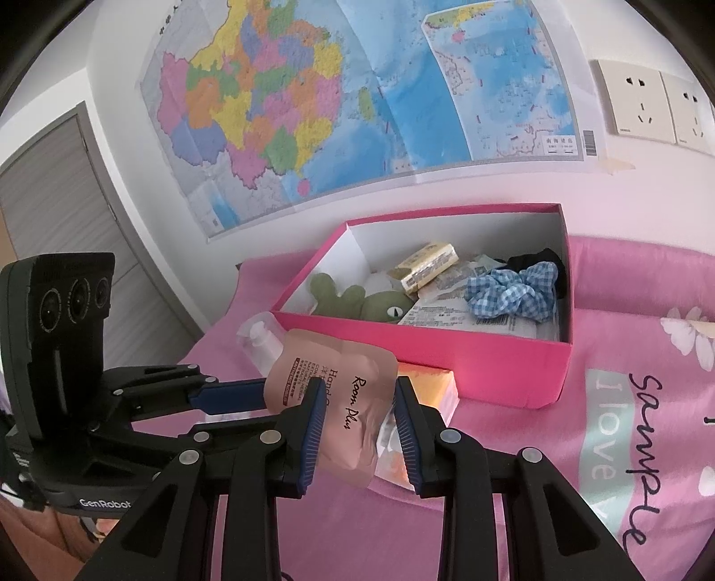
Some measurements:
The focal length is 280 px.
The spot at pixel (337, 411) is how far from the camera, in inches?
4.8
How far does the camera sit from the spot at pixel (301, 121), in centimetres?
32.5
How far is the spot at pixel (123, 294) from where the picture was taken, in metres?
1.004
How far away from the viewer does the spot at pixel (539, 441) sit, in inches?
6.3
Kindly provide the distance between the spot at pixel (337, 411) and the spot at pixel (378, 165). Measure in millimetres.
318
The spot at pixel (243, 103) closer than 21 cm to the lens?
nope
